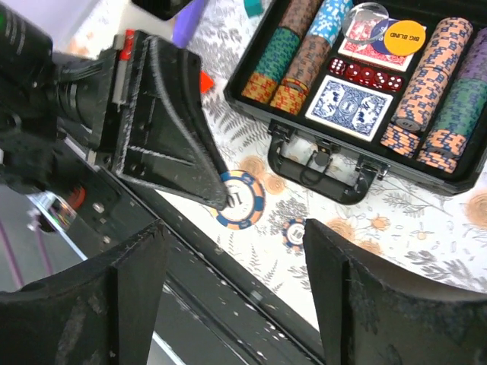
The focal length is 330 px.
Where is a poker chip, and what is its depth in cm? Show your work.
Location: (294, 226)
Edges: (291, 249), (294, 218)
Span in the image = sqrt((294 - 291)^2 + (249 - 218)^2) = 31 px
Real span: about 4.1 cm
Depth = focal length * real span / span in the image = 330 * 4.1 / 31 = 43.6 cm
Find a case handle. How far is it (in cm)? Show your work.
Location: (345, 194)
Edges: (311, 189), (324, 154)
Span in the image = sqrt((324 - 311)^2 + (189 - 154)^2) = 37 px
Real span: about 4.8 cm
Depth = focal length * real span / span in the image = 330 * 4.8 / 37 = 42.8 cm
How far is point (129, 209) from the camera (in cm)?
51.7
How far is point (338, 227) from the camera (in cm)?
42.1
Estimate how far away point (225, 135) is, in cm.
49.6
